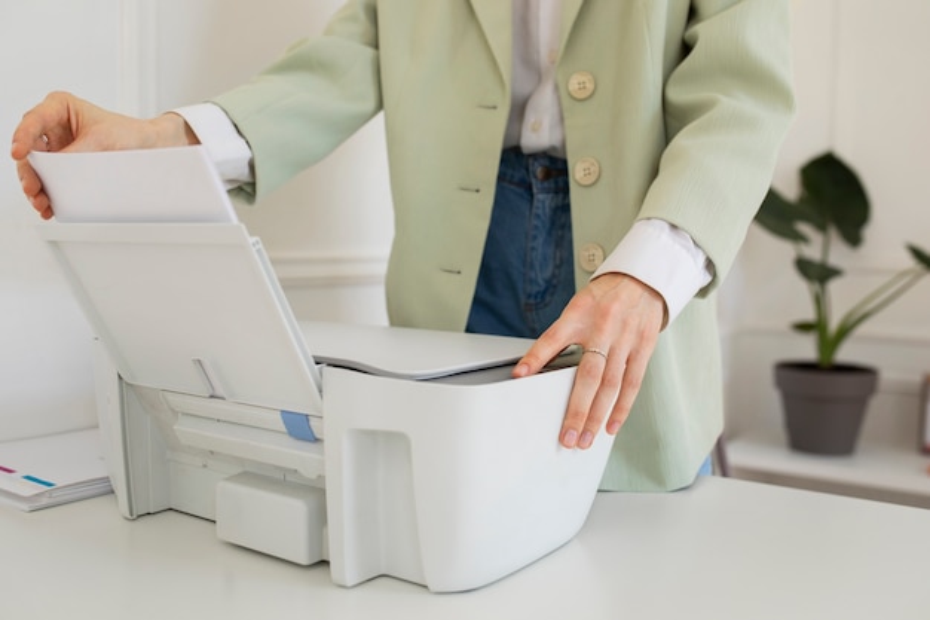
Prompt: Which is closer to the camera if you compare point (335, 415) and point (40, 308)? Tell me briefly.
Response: Point (335, 415) is closer to the camera.

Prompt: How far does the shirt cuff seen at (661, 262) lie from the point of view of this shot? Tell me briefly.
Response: The camera is 1.37 metres from the shirt cuff seen at (661, 262).

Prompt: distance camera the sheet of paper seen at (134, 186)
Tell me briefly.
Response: 1.27 metres, roughly.

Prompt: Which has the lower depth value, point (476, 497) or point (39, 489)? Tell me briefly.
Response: Point (476, 497) is nearer the lens.

